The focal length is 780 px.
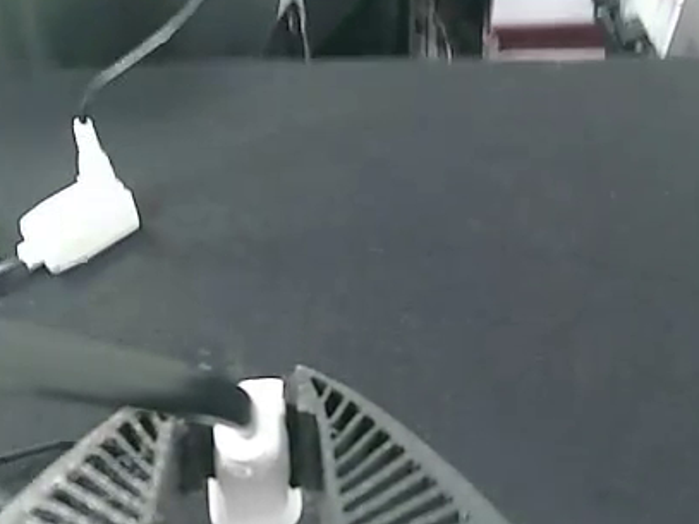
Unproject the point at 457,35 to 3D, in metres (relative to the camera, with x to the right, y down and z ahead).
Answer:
(0.223, -0.470, 1.631)

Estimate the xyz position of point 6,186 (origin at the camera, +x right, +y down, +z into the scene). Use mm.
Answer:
(-175, -39, 388)

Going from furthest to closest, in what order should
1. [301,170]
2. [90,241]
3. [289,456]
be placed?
[301,170] > [90,241] > [289,456]

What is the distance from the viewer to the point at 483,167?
0.372 meters

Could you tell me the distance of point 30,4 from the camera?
1.522 ft

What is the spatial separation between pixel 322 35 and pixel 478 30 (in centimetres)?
77.6

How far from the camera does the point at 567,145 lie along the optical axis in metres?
0.378

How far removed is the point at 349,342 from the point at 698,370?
0.125 m

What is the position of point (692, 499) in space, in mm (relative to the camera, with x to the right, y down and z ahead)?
(108, 75, 256)

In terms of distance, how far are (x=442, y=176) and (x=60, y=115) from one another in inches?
8.60

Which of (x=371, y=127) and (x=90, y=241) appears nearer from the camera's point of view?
(x=90, y=241)

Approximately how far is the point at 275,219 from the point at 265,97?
10.0 centimetres

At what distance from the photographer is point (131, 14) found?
19.57 inches

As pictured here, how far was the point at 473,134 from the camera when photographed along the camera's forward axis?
38.9 cm

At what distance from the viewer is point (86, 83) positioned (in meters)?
0.451

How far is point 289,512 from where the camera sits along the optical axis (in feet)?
0.409

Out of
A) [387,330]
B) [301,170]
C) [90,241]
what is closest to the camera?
[387,330]

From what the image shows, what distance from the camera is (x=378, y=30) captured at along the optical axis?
109.1cm

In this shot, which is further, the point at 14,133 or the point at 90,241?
the point at 14,133

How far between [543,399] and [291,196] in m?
0.150

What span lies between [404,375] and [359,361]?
1.8cm

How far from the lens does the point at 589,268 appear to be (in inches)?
12.75

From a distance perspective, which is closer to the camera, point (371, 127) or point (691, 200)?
point (691, 200)
